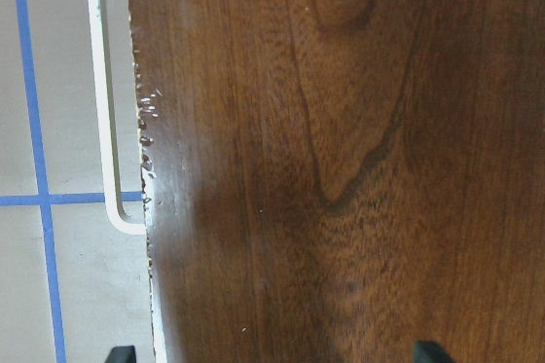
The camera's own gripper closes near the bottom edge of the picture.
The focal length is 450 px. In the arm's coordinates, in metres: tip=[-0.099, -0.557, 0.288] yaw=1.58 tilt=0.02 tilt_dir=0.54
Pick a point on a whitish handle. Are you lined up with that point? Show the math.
Whitish handle: at (105, 102)
Going straight down, the gripper lands at: (259, 279)
Gap right in the image ≈ -0.091 m
Gap up in the image ≈ 0.098 m
Image right, in the arm's axes = (cos(yaw), sin(yaw)) = (cos(1.58), sin(1.58)) = (-0.009, 1.000)
Image up, in the arm's axes = (-sin(yaw), cos(yaw)) = (-1.000, -0.009)
Move = gap right × image right + gap up × image up = -0.091 × (-0.009, 1.000) + 0.098 × (-1.000, -0.009) = (-0.097, -0.092) m
New position = tip + move = (-0.099, -0.557) + (-0.097, -0.092) = (-0.196, -0.649) m
Distance to move = √((-0.097)² + (-0.092)²) = 0.134 m
Lined up (within 0.02 m)? 0.134 ≥ 0.02, so no
